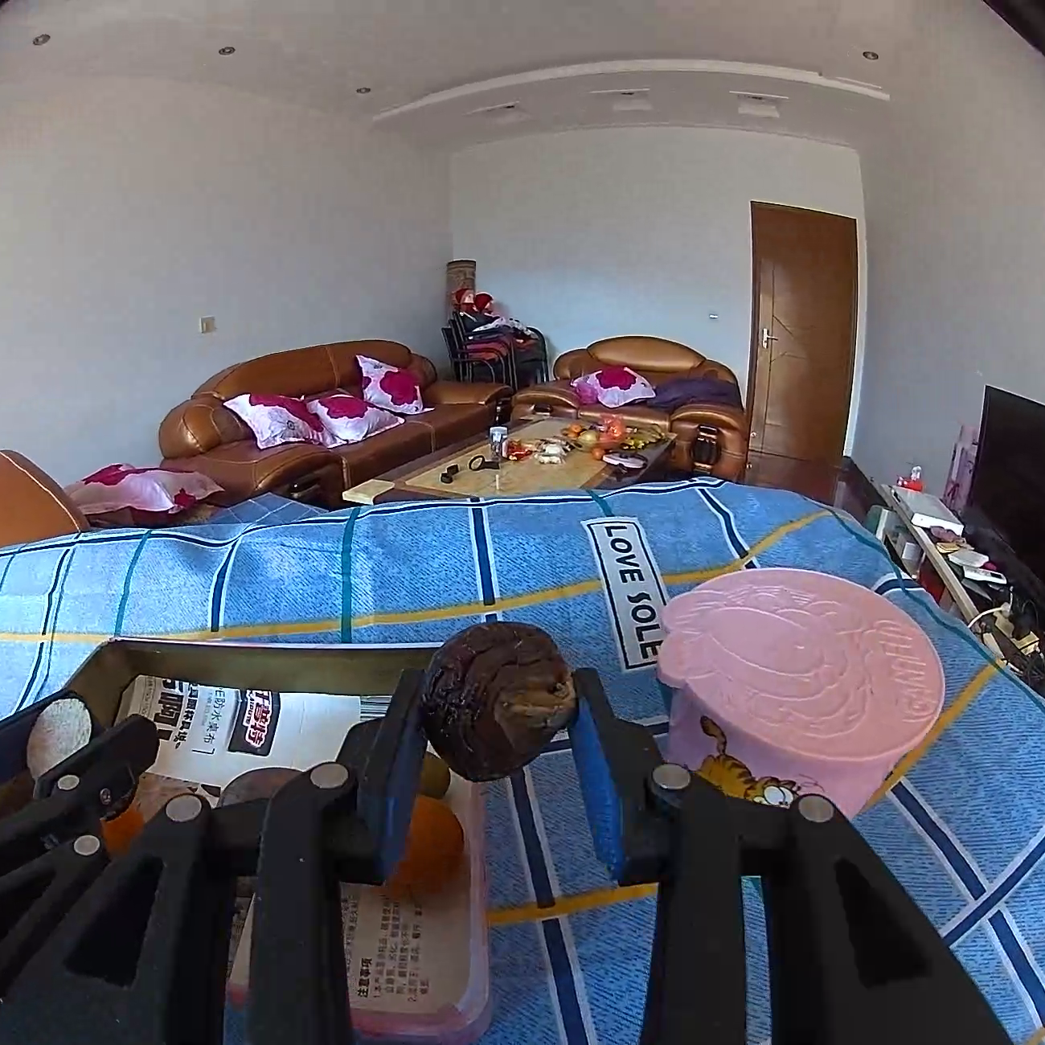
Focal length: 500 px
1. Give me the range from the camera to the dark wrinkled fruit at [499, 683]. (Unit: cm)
It's about 10 centimetres away.
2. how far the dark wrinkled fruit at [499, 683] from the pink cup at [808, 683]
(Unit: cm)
Looks like 9 centimetres.
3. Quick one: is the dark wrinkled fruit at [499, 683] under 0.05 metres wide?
yes
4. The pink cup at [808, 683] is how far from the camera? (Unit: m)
Approximately 0.12 metres.
